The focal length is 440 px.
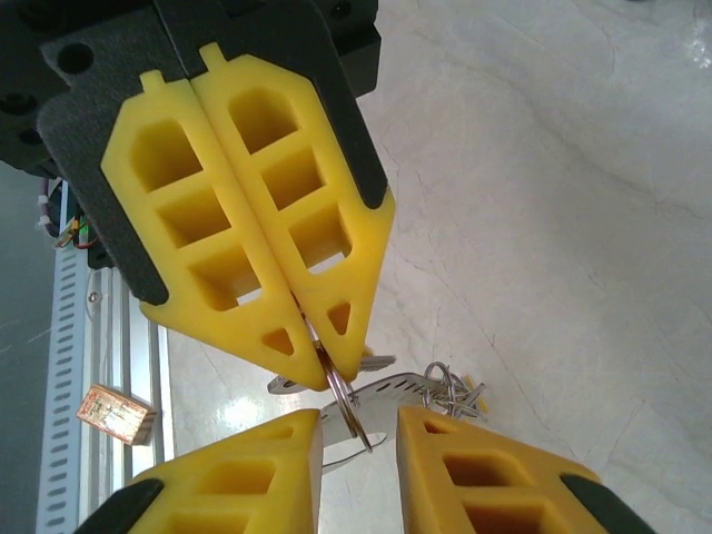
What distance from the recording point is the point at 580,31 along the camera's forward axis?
0.367 m

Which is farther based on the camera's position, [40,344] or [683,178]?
[40,344]

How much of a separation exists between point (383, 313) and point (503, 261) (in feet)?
0.313

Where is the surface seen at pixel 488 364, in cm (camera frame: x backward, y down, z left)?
(-29.5, 6.5, -9.4)

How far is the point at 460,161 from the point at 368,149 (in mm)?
297

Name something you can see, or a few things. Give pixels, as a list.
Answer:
- split ring (347, 403)

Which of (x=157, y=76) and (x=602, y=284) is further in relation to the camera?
(x=602, y=284)

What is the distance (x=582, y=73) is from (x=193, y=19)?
0.372 metres

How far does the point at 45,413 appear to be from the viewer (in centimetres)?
38.9

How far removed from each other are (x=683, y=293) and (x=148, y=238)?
0.320m

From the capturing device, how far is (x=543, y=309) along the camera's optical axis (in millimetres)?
298

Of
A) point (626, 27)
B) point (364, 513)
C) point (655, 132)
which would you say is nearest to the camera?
point (364, 513)

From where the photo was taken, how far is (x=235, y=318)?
7.9 centimetres

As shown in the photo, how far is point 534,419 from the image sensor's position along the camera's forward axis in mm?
275

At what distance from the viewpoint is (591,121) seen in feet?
1.101

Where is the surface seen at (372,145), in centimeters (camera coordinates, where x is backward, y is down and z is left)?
(-8.0, -2.2, -0.4)

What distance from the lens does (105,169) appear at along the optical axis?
0.239 ft

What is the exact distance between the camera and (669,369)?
10.40 inches
